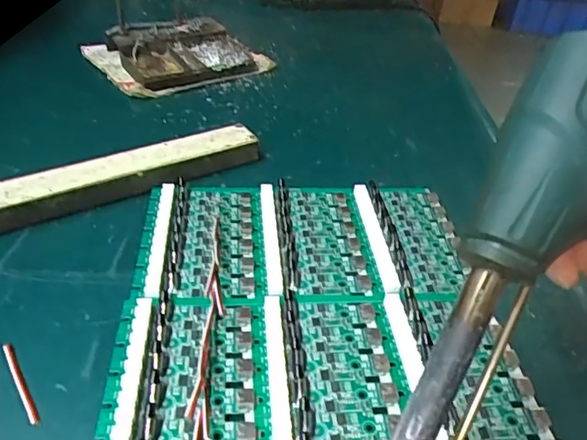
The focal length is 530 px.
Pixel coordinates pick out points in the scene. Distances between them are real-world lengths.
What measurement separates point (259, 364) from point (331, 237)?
10.1 cm

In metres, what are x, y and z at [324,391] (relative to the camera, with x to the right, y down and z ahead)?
(0.014, 0.076, 0.238)

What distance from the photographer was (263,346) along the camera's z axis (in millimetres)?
255

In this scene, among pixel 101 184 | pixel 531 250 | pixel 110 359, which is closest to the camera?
pixel 531 250

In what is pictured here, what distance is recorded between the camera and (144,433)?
0.705 ft

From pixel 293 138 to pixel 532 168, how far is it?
0.266 metres

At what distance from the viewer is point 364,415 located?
0.229m

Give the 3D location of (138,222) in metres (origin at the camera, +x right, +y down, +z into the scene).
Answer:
(-0.094, 0.002, 0.325)

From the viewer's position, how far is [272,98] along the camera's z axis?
1.544 ft

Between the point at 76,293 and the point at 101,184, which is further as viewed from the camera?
the point at 101,184

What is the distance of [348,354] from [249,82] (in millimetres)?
311

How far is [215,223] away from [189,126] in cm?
12.9

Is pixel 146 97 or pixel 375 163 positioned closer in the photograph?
pixel 375 163

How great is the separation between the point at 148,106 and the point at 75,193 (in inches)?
5.62

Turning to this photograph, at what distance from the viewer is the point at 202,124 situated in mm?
428

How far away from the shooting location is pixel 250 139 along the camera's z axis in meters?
0.381

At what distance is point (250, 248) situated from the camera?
309 mm

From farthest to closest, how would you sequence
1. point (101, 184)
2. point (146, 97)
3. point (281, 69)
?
1. point (281, 69)
2. point (146, 97)
3. point (101, 184)

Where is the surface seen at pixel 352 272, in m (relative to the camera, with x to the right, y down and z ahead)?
(0.033, 0.029, 0.298)

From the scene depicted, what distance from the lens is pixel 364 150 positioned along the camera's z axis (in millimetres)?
406

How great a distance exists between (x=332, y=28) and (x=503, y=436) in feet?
1.659

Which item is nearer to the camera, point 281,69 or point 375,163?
point 375,163

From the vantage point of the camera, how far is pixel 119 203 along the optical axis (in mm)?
337
